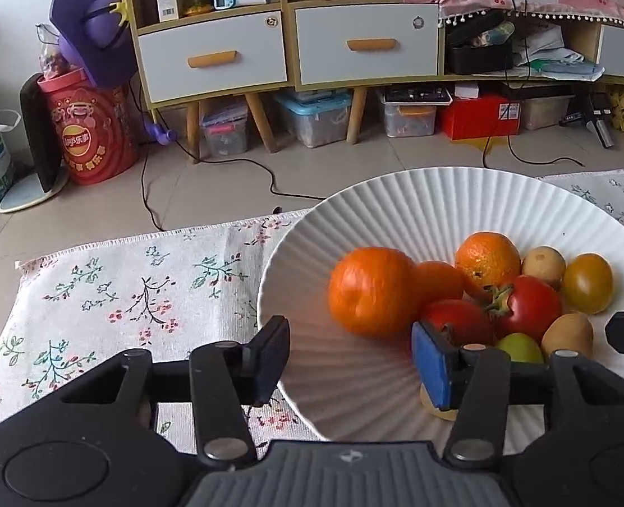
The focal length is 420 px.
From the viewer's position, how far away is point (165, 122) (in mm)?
1049

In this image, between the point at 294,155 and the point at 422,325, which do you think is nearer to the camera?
the point at 422,325

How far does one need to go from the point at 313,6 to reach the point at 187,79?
34.7 centimetres

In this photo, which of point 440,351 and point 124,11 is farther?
point 124,11

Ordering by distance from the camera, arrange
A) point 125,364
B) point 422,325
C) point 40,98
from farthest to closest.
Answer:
point 40,98
point 422,325
point 125,364

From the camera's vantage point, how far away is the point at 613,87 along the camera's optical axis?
1.037 metres

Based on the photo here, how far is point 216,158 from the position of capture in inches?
43.58

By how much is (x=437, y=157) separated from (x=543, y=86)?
0.419m

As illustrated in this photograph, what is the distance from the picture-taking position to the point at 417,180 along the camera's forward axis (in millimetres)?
254

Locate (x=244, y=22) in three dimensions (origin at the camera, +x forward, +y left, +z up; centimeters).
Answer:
(85.0, 16.5, 52.6)

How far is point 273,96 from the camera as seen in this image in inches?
42.22

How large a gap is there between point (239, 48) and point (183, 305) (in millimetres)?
827

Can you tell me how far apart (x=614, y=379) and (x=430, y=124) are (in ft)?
3.680

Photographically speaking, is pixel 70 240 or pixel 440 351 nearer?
pixel 440 351

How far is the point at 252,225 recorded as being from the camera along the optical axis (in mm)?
298

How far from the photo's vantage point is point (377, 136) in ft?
3.718

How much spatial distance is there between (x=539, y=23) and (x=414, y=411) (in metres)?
1.205

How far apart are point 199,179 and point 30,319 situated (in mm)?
830

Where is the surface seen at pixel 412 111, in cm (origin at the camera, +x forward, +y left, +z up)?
(105.8, -26.7, 38.1)

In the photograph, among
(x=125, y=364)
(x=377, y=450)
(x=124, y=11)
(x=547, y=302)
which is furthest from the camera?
(x=124, y=11)

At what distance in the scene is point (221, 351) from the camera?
0.101m

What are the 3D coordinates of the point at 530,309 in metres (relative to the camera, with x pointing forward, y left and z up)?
(0.168, -0.097, -0.026)

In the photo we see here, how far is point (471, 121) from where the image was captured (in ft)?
3.444
